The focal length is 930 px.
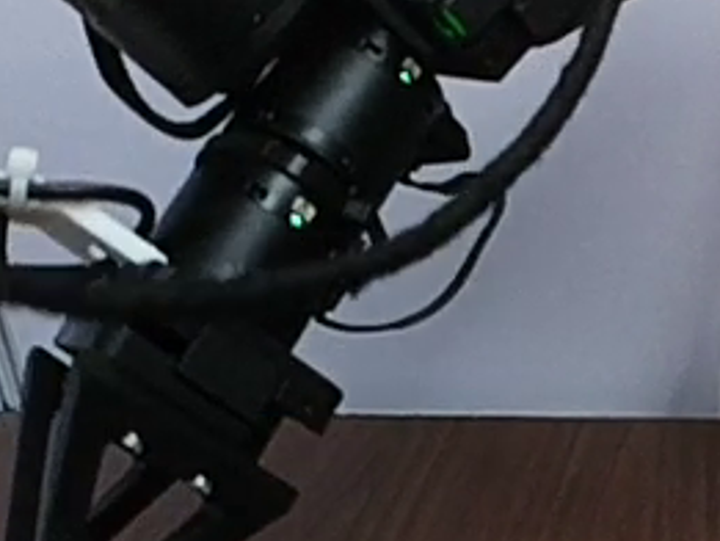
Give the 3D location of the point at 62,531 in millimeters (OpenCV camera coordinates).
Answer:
(-76, 62, 219)

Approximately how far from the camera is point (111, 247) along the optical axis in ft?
0.797

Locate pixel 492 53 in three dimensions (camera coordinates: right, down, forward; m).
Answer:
(0.038, -0.065, 0.273)

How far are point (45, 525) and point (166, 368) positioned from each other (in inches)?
1.99

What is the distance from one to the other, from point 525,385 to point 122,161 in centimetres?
40.4

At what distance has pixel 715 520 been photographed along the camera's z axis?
524 millimetres

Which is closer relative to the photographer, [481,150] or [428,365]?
[481,150]

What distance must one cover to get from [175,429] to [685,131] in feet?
1.730

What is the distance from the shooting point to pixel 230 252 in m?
0.254

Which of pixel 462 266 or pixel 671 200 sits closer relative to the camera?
pixel 671 200

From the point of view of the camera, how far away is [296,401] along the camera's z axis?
238 mm

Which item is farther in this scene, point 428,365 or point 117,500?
point 428,365

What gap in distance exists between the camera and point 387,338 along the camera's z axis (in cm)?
78.1

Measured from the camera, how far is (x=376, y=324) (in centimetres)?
77.6

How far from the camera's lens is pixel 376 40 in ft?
0.911

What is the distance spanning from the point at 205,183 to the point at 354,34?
0.063 meters

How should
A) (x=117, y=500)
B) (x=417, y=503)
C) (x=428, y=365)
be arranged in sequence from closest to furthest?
(x=117, y=500) < (x=417, y=503) < (x=428, y=365)

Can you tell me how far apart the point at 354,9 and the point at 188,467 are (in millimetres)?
144

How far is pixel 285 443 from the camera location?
719 millimetres

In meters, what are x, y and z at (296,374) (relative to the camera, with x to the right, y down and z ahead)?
(-0.016, 0.026, 0.238)

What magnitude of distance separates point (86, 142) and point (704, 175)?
529 millimetres

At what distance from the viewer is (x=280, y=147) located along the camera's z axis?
0.873 feet

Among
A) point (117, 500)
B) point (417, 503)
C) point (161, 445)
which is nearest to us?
point (161, 445)
